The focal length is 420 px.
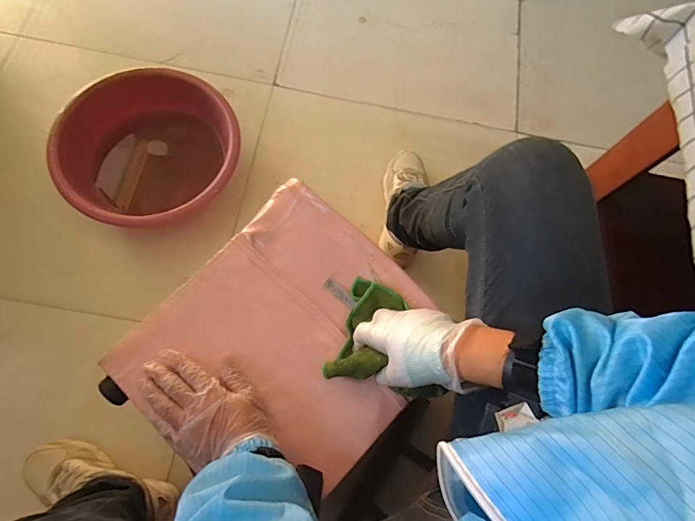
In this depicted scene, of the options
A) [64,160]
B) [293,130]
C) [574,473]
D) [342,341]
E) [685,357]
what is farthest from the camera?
[293,130]

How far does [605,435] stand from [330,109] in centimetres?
97.5

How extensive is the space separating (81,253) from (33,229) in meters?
0.125

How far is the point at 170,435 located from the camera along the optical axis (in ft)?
1.505

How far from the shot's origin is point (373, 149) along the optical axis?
3.314 ft

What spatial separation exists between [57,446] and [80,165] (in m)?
0.519

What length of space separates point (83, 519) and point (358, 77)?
1.020m

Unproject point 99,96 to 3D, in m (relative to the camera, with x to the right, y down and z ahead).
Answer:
(-0.488, -0.323, 0.831)

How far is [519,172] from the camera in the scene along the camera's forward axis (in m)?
0.429

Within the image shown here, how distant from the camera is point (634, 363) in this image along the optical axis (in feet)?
0.924

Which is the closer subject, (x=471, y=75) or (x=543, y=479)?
(x=543, y=479)

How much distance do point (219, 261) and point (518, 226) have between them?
0.358 metres

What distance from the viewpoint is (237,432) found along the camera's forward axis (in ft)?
1.450

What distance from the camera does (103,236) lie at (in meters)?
0.887

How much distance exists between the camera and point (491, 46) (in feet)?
3.661

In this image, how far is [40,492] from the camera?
2.176 ft

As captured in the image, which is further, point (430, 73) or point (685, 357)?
point (430, 73)

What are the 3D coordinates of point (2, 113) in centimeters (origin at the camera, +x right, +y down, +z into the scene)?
(-80.5, -34.3, 98.7)

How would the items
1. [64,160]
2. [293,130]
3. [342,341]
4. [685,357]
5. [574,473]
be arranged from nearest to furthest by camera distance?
[574,473], [685,357], [342,341], [64,160], [293,130]

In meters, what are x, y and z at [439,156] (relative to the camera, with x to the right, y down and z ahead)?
(0.212, -0.240, 0.976)

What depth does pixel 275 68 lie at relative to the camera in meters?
1.064

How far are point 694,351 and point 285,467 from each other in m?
0.320

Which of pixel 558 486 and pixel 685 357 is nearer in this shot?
pixel 558 486
